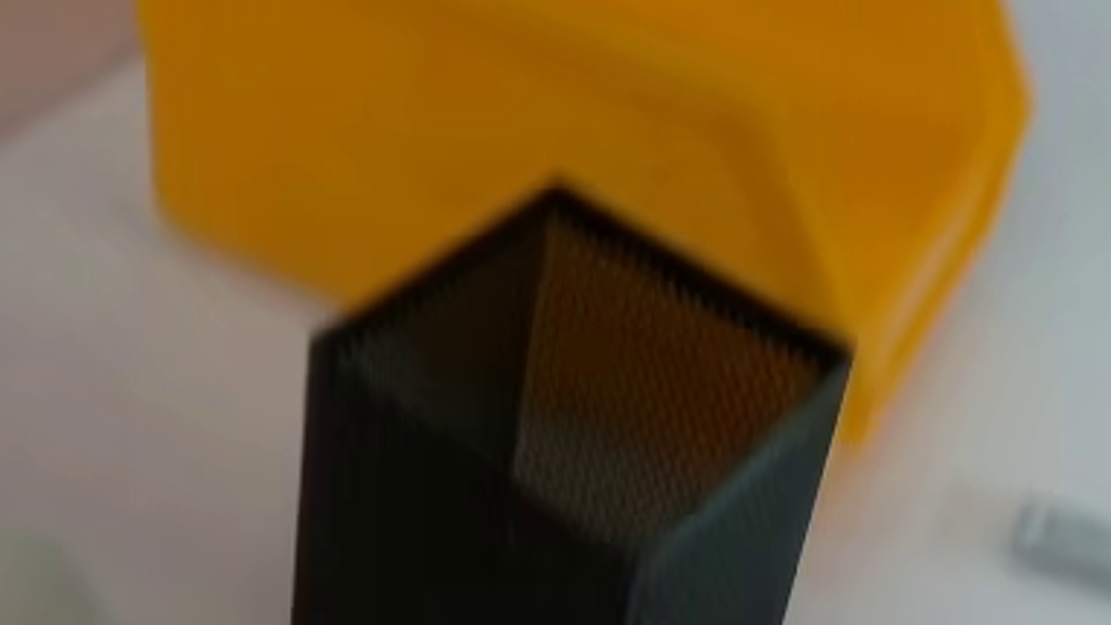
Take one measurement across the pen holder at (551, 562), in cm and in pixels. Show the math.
True span ~ 9.5 cm
Edge pixels: (299, 483), (810, 517)
Span in pixels = sqrt((810 - 299)**2 + (517 - 483)**2) = 512 px
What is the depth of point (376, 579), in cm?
31.6
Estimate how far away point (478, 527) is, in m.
0.29
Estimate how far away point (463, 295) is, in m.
0.34
